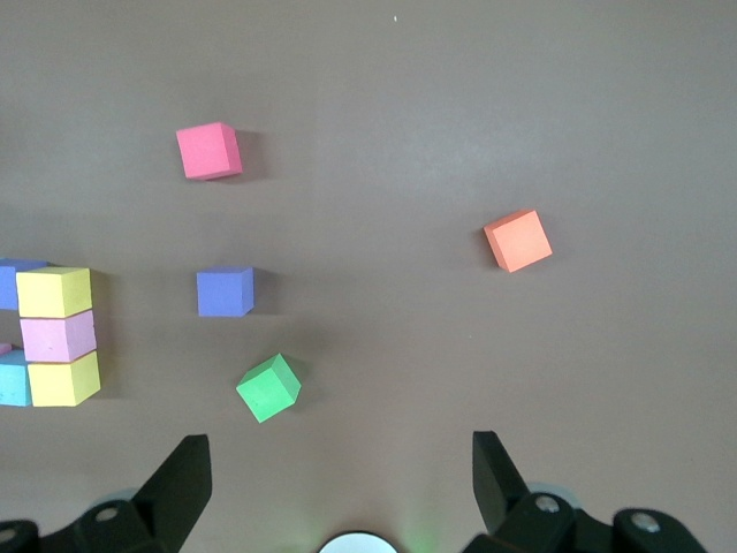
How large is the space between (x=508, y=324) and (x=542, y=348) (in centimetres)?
6.5

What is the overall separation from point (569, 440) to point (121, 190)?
76.3 cm

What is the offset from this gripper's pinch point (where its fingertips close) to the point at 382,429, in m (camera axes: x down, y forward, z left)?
(0.172, 0.522, -0.029)

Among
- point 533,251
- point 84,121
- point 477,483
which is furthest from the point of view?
point 84,121

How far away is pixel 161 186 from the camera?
62.7cm

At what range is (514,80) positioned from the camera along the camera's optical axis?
0.60 metres

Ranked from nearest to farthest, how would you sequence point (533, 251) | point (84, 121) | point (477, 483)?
1. point (477, 483)
2. point (533, 251)
3. point (84, 121)

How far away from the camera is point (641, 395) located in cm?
67.0

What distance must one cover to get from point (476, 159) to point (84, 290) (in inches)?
23.22

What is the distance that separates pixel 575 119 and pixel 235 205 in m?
0.48

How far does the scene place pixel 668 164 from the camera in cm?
61.2

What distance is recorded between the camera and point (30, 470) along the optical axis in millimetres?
706

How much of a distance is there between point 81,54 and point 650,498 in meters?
1.06

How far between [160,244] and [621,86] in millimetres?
677

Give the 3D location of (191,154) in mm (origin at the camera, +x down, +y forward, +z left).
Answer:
(-157, 563, 228)

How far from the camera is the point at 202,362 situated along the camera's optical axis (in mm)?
671

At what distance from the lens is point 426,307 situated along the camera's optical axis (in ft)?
2.14

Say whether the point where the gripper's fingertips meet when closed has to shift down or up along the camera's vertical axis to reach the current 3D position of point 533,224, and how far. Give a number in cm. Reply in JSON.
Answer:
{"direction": "up", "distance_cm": 12.9}

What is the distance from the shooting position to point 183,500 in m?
0.13

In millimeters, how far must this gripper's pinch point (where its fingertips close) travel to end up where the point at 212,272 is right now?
479

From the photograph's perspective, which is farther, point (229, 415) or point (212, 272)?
point (229, 415)

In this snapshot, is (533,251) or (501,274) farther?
(501,274)

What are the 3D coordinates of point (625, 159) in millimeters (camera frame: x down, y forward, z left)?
(-164, 612, -353)

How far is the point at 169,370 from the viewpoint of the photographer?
67.4 cm

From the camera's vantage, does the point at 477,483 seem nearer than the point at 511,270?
Yes

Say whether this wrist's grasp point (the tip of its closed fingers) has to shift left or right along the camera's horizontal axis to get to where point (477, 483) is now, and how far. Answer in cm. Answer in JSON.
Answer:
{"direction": "right", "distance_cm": 4.6}

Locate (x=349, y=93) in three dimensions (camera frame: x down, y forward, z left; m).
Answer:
(-0.250, 0.603, 0.029)
